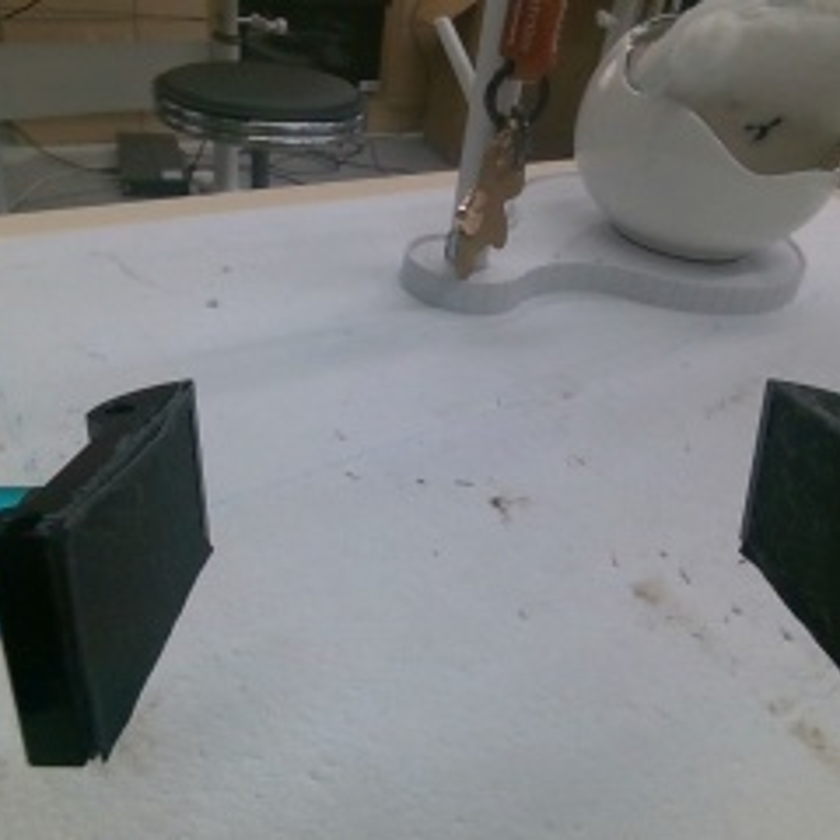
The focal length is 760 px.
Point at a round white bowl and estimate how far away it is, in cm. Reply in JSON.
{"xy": [722, 148], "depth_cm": 33.5}
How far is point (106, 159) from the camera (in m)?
2.277
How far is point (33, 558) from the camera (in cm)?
6.7
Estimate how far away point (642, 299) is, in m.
0.375
